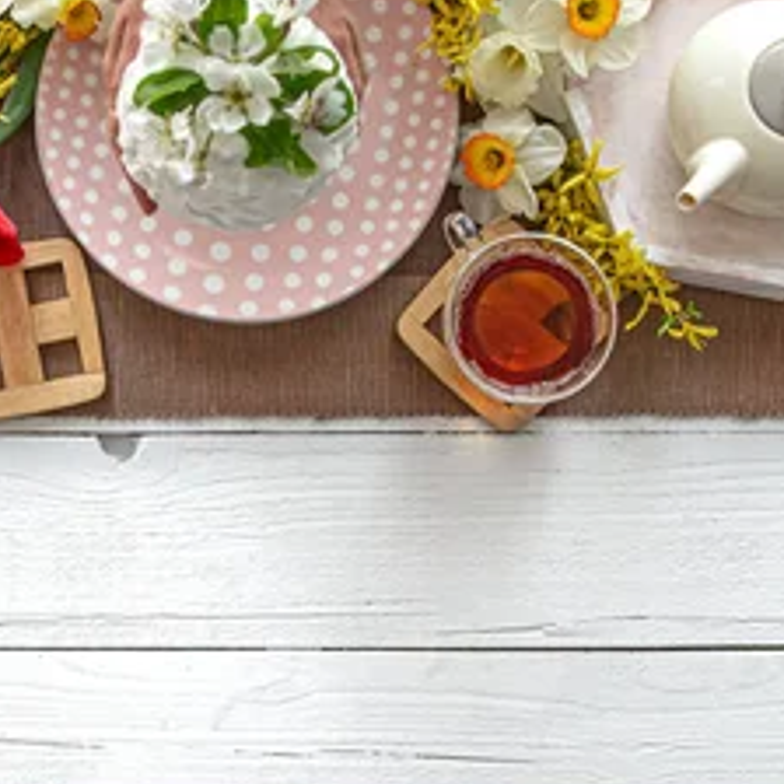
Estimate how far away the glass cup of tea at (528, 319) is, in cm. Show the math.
Endpoints: (528, 231), (529, 409)
Real size ≈ 12.2 cm
Size in the image = √((529 − 528)² + (409 − 231)²) = 178 px
Focal length ≈ 1450 px
Distance from the camera = focal length × real size / size in the image = 1450 × 12.2 / 178 = 99.4 cm
